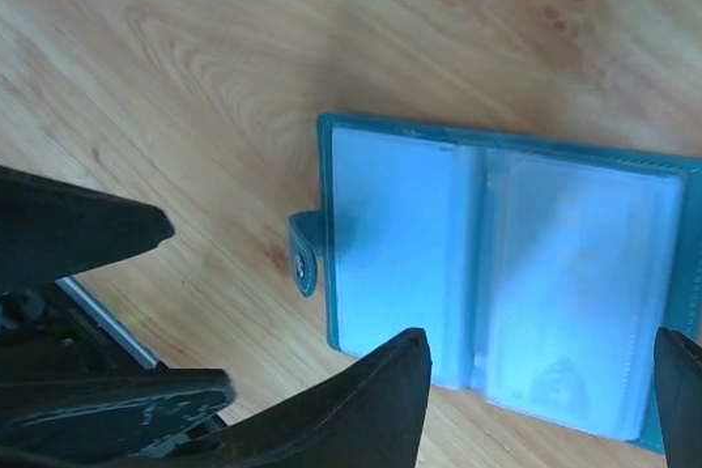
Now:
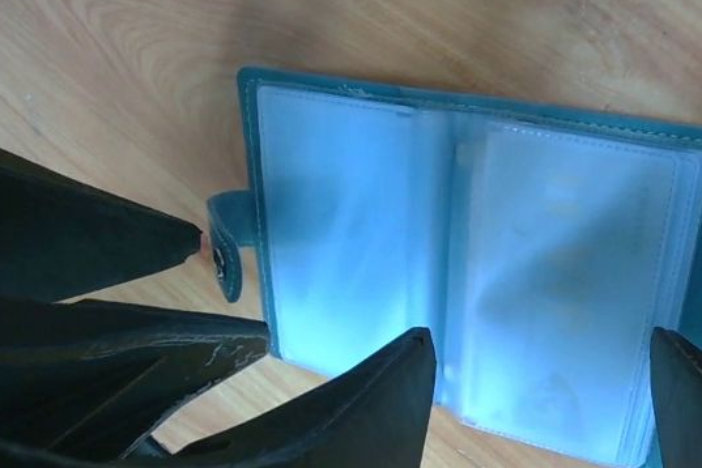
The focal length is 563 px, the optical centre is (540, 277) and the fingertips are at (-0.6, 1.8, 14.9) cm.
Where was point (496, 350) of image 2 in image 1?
[516, 339]
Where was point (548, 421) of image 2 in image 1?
[558, 399]
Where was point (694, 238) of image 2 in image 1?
[673, 246]
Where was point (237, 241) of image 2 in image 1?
[311, 250]
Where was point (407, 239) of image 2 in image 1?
[446, 250]
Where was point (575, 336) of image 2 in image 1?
[580, 327]
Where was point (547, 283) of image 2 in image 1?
[557, 283]
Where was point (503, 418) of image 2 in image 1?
[522, 398]
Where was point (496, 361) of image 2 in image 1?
[516, 349]
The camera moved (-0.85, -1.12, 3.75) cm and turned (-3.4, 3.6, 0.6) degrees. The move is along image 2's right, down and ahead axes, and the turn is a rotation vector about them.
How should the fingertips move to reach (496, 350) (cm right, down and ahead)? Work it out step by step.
Match in image 1: (516, 339)
Lens distortion: small
With the camera's turn undone = (516, 339) rotated by (3.4, -3.6, -0.6) degrees = (481, 306)
Disparity in y = 306 - 350 = -44 px
Pixels from centre = 306 - 277 = 29 px
Depth = (focal length * move down - pixels from centre * move ahead) / disparity = (563 * (-1.12) - 29 * 3.75) / (-44) = (-630.56 - 108.75) / (-44) = -739.31 / (-44) = 16.8 cm
Right of the camera = (x - centre x) * depth / focal length = (496 - 540) * 16.8 / 563 = -1.3 cm
Down from the camera = (y - centre y) * depth / focal length = (350 - 277) * 16.8 / 563 = 2.2 cm
From the fingertips = (right, down, depth) - fingertips = (-1.3, 2.2, 16.8) - (-0.6, 1.8, 14.9) = (-0.7, 0.4, 1.9) cm
Between the fingers? maybe
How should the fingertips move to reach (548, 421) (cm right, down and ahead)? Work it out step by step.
Match in image 1: (558, 399)
Lens distortion: small
With the camera's turn undone = (558, 399) rotated by (3.4, -3.6, -0.6) degrees = (524, 364)
Disparity in y = 364 - 421 = -57 px
Pixels from centre = 364 - 277 = 87 px
Depth = (focal length * move down - pixels from centre * move ahead) / disparity = (563 * (-1.12) - 87 * 3.75) / (-57) = (-630.56 - 326.25) / (-57) = -956.81 / (-57) = 16.8 cm
Right of the camera = (x - centre x) * depth / focal length = (548 - 540) * 16.8 / 563 = 0.2 cm
Down from the camera = (y - centre y) * depth / focal length = (421 - 277) * 16.8 / 563 = 4.3 cm
From the fingertips = (right, down, depth) - fingertips = (0.2, 4.3, 16.8) - (-0.6, 1.8, 14.9) = (0.8, 2.5, 1.9) cm
Between the fingers? no
